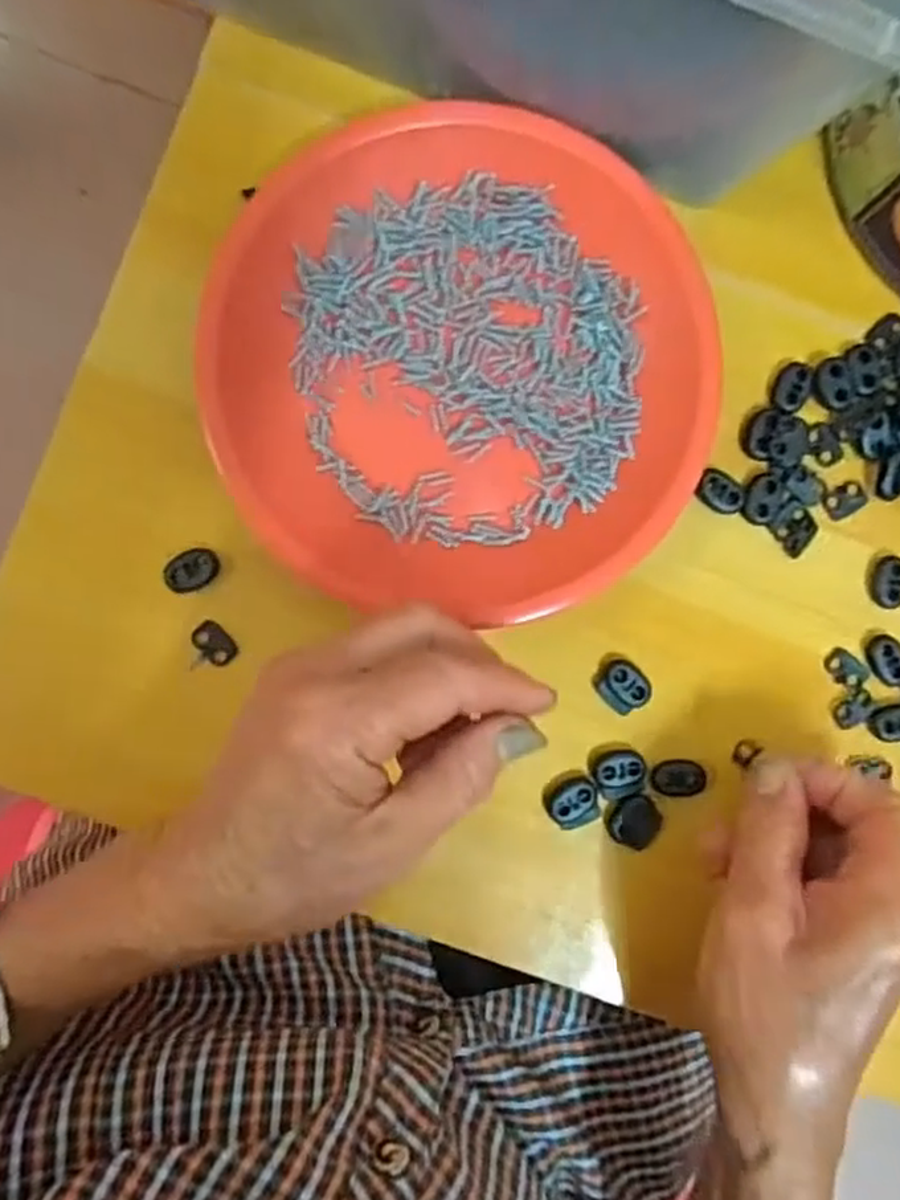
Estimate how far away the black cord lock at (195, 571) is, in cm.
34.2
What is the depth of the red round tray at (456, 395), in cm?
33.9
